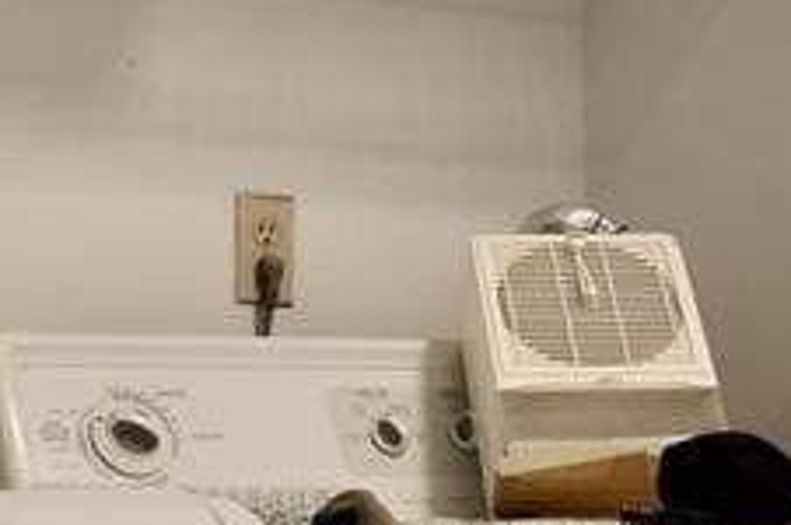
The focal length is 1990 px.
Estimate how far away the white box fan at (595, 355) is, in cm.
177.9
